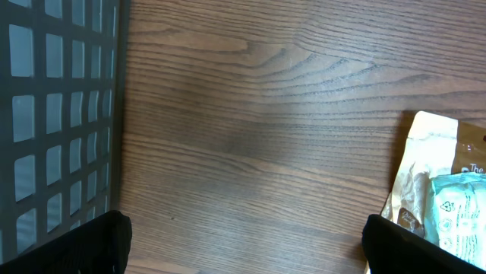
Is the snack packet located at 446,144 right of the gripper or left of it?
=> right
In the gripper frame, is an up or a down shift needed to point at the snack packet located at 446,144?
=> down
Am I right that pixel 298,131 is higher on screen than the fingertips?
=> yes
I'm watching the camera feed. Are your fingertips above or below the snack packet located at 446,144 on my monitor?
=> below
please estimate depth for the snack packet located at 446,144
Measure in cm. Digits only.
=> 24.0
